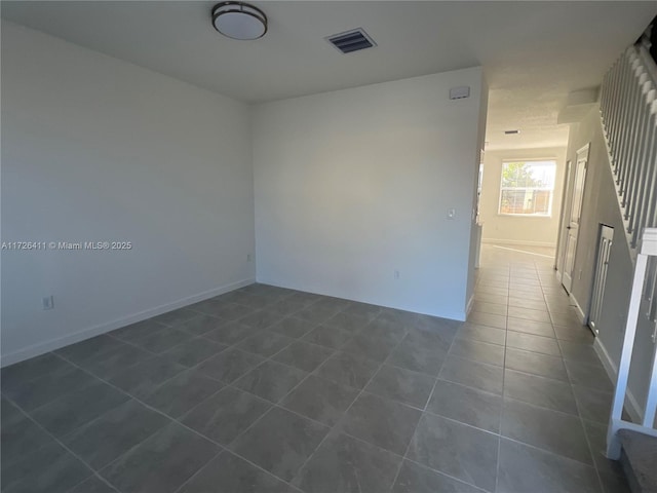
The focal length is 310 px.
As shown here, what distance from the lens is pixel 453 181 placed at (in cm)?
337

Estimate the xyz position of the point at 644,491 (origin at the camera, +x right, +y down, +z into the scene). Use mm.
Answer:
(1355, 1051, 1335)

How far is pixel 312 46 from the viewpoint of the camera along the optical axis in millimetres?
2736

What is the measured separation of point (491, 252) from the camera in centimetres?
776

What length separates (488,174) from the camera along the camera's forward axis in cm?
902

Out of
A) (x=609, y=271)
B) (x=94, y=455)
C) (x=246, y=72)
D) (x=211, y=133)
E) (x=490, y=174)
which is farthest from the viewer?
(x=490, y=174)

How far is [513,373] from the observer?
251 cm

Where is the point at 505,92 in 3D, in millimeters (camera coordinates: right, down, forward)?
(2238, -1940, 3930)

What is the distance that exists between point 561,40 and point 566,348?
2.71 metres

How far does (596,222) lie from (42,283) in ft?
17.9

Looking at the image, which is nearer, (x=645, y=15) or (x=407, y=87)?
(x=645, y=15)

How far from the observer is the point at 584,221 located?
13.0 ft

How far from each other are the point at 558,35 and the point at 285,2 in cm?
216

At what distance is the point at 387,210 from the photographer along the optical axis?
3.81 m

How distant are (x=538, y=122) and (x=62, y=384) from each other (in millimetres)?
7266

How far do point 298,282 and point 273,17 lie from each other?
10.7ft

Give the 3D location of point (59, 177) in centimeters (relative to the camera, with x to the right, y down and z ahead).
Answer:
(-237, -61, 274)

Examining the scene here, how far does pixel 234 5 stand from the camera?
2123 mm

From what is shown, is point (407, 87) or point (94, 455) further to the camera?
point (407, 87)

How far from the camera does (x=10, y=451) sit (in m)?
1.71

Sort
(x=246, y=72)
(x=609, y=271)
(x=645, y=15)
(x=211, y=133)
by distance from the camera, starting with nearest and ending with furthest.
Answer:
(x=645, y=15) → (x=609, y=271) → (x=246, y=72) → (x=211, y=133)

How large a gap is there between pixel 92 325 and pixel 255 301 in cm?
174

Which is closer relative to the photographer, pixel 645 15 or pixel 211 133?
pixel 645 15
